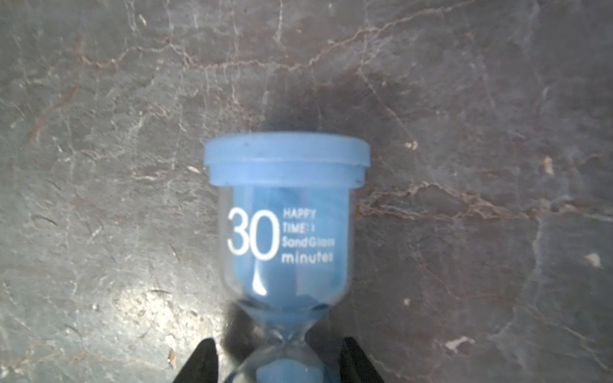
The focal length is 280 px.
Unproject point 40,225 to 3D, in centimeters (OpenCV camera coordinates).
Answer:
(-10.9, 1.3, 10.6)

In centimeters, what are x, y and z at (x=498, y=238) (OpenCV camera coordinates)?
(6.1, 1.4, 9.6)

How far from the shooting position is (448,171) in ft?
0.318

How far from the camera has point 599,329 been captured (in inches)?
3.72

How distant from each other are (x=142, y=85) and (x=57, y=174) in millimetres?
49

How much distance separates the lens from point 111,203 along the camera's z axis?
0.104 meters

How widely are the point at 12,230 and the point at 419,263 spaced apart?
160mm

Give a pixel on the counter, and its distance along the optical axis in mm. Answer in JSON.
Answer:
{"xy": [56, 128], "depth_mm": 105}

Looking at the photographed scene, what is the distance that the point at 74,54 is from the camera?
0.344 feet

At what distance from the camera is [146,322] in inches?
4.06

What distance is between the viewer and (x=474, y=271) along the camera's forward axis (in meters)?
0.097

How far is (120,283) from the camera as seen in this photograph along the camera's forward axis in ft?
0.340

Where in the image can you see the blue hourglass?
[286,226]

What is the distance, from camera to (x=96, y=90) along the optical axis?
10.4cm

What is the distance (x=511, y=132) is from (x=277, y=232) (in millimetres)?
80

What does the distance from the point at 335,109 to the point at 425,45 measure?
0.034 metres
